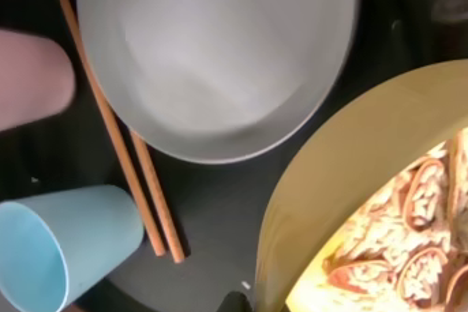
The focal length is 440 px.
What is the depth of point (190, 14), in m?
0.278
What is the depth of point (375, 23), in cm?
23.0
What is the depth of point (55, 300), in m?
0.288
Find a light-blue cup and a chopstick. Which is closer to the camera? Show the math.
Light-blue cup: pixel (60, 236), depth ≈ 25.7 cm
Chopstick: pixel (142, 153), depth ≈ 31.5 cm
Compare the depths: 25.7 < 31.5
Answer: light-blue cup
